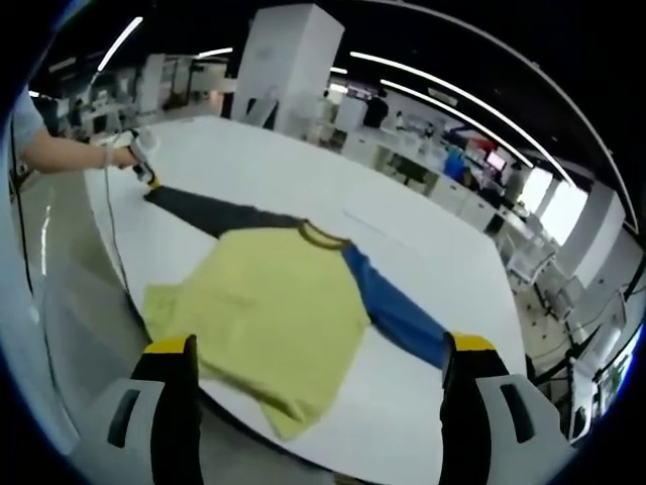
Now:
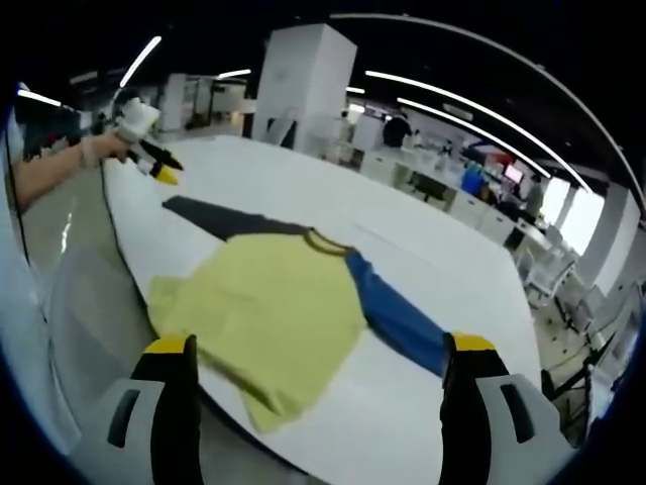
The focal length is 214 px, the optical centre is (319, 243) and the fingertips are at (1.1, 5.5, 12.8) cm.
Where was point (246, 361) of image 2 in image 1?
[259, 372]
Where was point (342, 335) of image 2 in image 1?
[347, 334]
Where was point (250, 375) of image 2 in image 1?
[267, 387]
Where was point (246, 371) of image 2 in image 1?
[262, 383]
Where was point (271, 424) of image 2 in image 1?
[293, 431]
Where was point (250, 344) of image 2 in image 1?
[260, 352]
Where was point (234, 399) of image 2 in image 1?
[253, 411]
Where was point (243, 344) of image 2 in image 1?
[253, 353]
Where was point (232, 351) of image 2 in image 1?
[243, 362]
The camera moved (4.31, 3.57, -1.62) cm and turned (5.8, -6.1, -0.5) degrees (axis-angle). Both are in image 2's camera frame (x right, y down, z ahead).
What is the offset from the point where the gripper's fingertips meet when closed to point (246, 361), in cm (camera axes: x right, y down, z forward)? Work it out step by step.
Same point in image 1: (259, 372)
Lens distortion: too large to triangulate
Depth by eye ≈ 24.4 cm
Right of the camera ≈ -9.7 cm
Down from the camera ≈ 15.8 cm
Offset = (right, down, depth) − fingertips = (-9.7, 15.8, 24.4) − (1.1, 5.5, 12.8) = (-10.8, 10.3, 11.6) cm
Would closing now pinch that exact spot? no
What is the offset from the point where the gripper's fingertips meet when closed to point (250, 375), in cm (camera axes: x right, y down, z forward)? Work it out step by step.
Same point in image 1: (267, 387)
Lens distortion: too large to triangulate
Depth by eye ≈ 22.2 cm
Right of the camera ≈ -8.6 cm
Down from the camera ≈ 16.6 cm
Offset = (right, down, depth) − fingertips = (-8.6, 16.6, 22.2) − (1.1, 5.5, 12.8) = (-9.7, 11.1, 9.4) cm
Would closing now pinch that exact spot? no
